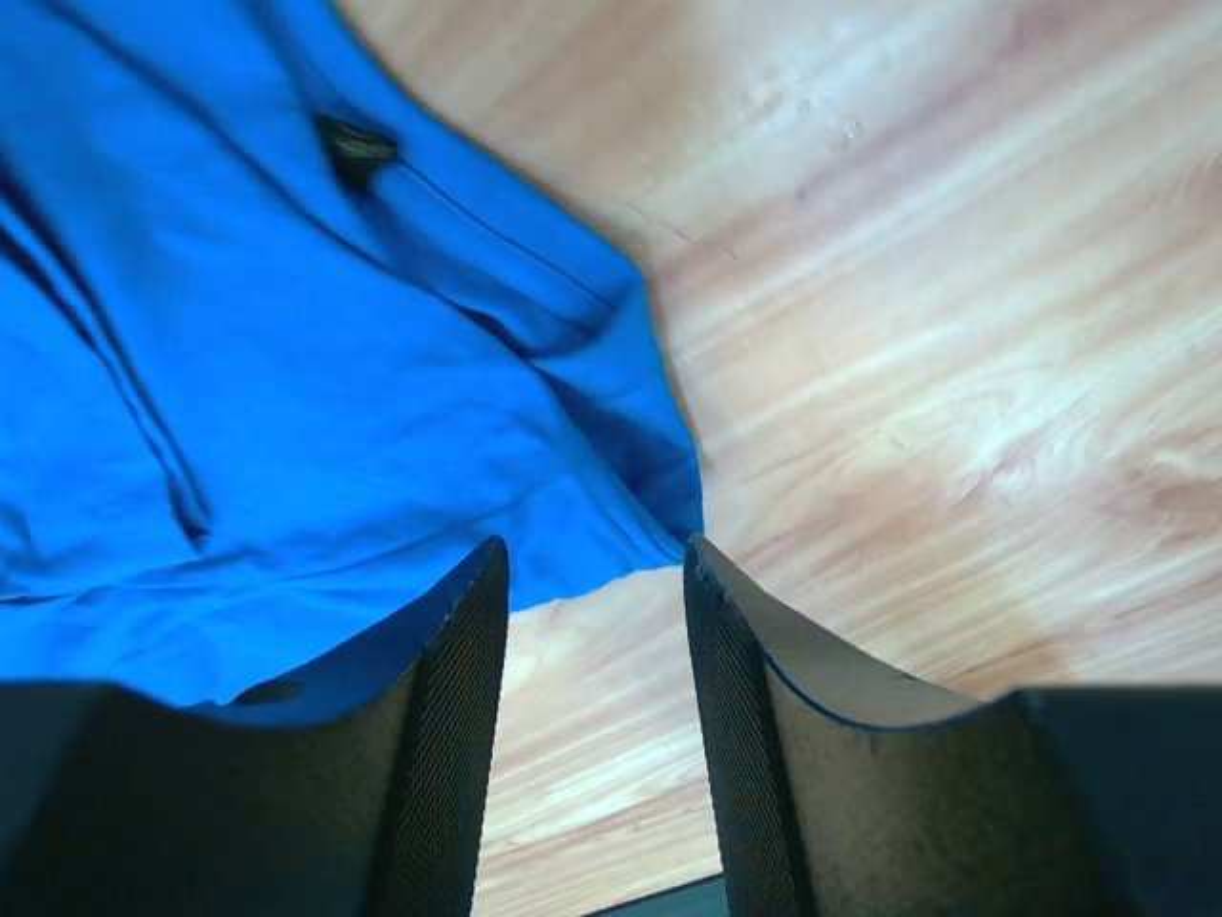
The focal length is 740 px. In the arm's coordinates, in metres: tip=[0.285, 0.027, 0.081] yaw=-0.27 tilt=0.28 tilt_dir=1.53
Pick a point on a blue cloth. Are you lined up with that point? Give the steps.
Blue cloth: at (287, 383)
Going straight down, the gripper lands at: (613, 412)
Offset right in the picture ≈ -0.088 m
Offset up in the picture ≈ 0.006 m
Picture right, in the arm's axes = (cos(yaw), sin(yaw)) = (cos(-0.27), sin(-0.27)) = (0.964, -0.267)
Picture up, in the arm's axes = (-sin(yaw), cos(yaw)) = (0.267, 0.964)
Move = offset right × picture right + offset up × picture up = -0.088 × (0.964, -0.267) + 0.006 × (0.267, 0.964) = (-0.083, 0.029) m
Target = tip + move = (0.285, 0.027) + (-0.083, 0.029) = (0.202, 0.056) m
Distance to move = √((-0.083)² + 0.029²) = 0.088 m
Lined up (within 0.02 m)? 0.088 ≥ 0.02, so no
